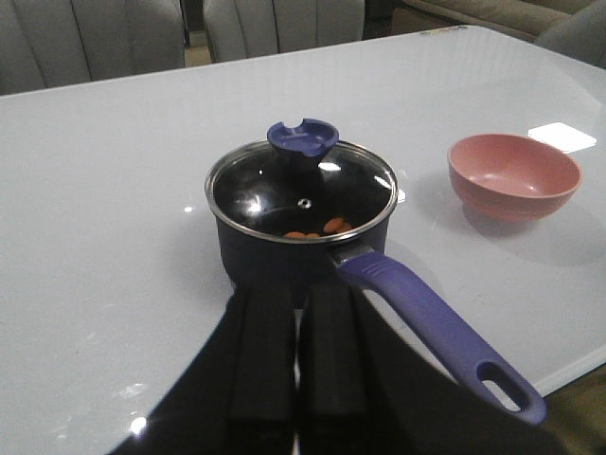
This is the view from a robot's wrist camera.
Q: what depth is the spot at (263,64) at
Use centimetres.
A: Its depth is about 91.9 centimetres.
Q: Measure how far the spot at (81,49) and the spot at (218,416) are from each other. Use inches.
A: Best guess: 54.1 inches.
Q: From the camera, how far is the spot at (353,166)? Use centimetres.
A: It's about 44.1 centimetres away.
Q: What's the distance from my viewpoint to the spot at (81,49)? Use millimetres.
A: Estimated at 1237 millimetres.
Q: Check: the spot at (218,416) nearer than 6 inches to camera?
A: Yes
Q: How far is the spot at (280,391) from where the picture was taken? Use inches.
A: Maybe 3.0 inches.
